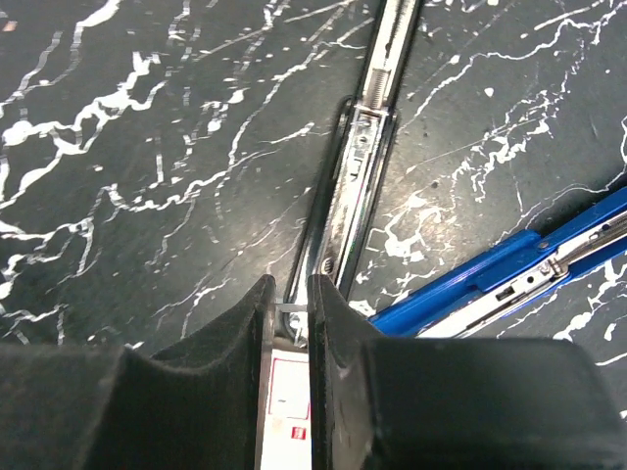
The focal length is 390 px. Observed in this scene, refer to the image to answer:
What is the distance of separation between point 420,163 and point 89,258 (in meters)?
0.226

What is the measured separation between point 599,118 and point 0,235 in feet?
1.265

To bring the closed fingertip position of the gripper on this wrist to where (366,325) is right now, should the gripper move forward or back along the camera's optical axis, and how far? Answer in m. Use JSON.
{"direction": "back", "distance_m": 0.057}

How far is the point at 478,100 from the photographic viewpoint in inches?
8.66

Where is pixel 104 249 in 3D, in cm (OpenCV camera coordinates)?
(-14.1, 0.7, 25.7)

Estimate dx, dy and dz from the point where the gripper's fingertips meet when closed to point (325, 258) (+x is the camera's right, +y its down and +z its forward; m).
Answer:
(0.014, -0.006, 0.065)

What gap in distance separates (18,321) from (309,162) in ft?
0.781

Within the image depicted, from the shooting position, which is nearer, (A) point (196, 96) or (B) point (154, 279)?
(A) point (196, 96)

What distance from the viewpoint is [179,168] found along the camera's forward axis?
0.795 feet

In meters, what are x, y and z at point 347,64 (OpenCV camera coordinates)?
(0.019, -0.101, 0.222)

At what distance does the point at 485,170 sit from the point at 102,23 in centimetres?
24.6

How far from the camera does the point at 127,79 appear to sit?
9.24 inches

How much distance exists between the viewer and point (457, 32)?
21.4 cm

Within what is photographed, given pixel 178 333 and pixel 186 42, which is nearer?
pixel 186 42

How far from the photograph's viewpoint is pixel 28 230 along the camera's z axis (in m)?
0.259

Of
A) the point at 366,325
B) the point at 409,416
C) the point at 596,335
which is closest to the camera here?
the point at 409,416

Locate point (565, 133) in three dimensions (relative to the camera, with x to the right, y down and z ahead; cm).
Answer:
(14.5, -6.0, 21.9)

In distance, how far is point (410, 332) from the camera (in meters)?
0.230

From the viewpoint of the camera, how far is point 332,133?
230 millimetres

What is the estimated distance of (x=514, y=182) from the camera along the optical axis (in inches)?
8.92

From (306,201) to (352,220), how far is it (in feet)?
0.127

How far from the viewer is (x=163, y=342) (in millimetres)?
266

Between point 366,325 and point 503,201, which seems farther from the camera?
point 503,201

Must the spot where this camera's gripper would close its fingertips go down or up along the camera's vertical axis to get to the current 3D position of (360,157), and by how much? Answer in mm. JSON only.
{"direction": "up", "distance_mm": 60}

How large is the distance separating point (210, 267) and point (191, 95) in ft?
0.355

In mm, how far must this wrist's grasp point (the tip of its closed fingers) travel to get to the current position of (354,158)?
87

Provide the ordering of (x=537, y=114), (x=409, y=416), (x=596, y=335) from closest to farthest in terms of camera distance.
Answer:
(x=409, y=416) → (x=537, y=114) → (x=596, y=335)
